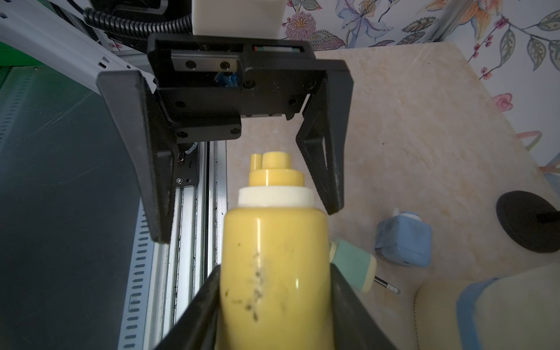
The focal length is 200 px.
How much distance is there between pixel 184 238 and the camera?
0.382m

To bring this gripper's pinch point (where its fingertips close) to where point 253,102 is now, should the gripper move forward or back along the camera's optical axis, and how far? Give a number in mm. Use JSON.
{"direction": "forward", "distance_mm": 34}

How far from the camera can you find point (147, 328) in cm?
32.7

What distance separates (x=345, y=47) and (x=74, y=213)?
0.820 m

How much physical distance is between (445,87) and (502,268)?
0.420 meters

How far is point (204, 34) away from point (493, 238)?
1.925ft

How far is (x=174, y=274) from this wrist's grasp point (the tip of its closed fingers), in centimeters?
35.0

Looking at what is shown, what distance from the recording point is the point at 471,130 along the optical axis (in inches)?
19.11

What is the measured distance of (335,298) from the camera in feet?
0.260

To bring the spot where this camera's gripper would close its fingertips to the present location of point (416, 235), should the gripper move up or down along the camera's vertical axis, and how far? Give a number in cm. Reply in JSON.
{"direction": "down", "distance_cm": 5.0}

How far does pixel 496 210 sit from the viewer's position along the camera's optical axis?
409 millimetres

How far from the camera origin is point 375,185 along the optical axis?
1.401 ft

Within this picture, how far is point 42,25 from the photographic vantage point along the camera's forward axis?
0.195 metres

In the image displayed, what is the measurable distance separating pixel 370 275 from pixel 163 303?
348mm

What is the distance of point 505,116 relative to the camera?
49.5cm

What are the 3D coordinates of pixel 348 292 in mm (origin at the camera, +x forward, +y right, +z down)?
(75, 29, 44)

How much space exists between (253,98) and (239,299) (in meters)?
0.102

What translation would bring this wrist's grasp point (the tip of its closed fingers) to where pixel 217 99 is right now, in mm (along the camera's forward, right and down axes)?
(28, -36, -91)

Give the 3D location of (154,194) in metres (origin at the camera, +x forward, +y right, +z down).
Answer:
(0.089, -0.054, 0.011)

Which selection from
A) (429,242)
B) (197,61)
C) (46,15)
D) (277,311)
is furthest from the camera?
(429,242)

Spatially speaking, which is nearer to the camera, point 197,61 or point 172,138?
point 197,61

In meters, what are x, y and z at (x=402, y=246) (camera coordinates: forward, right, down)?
(0.307, 0.204, 0.115)

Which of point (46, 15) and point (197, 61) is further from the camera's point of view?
point (46, 15)

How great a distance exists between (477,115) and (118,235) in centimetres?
87.7

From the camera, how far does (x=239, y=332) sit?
0.212ft

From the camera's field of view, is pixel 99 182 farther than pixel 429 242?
Yes

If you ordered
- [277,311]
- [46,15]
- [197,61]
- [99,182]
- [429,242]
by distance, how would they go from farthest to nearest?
1. [99,182]
2. [429,242]
3. [46,15]
4. [197,61]
5. [277,311]
